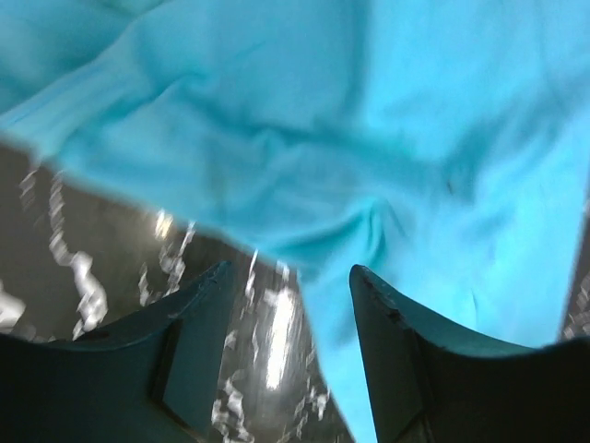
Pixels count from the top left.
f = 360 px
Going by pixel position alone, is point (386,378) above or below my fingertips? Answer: below
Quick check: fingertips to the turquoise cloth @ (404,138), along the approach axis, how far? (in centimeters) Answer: 5.3 centimeters
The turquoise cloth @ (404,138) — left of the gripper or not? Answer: no
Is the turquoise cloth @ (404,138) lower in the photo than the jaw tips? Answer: no
